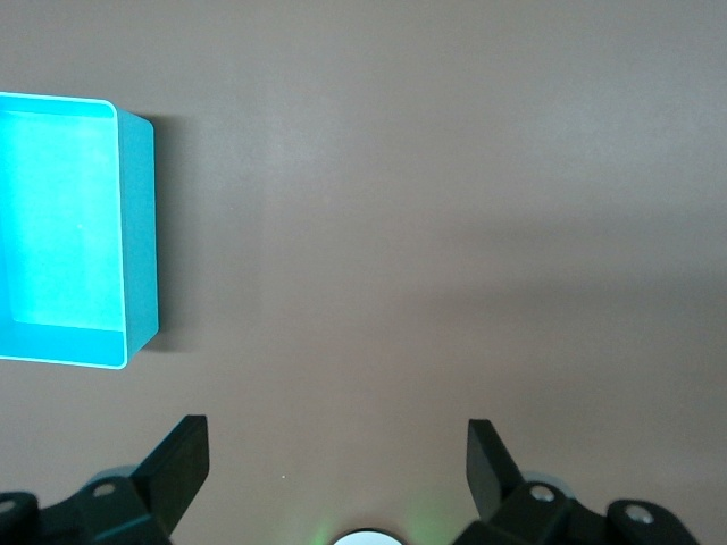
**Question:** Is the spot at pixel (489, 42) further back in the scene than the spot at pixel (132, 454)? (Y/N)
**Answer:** N

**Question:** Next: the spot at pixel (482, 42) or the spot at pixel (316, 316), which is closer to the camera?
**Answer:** spot at pixel (482, 42)

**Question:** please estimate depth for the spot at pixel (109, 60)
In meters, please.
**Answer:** 0.568

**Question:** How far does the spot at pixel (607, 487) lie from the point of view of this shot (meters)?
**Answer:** 0.677

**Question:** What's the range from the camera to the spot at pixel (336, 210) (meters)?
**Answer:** 0.599

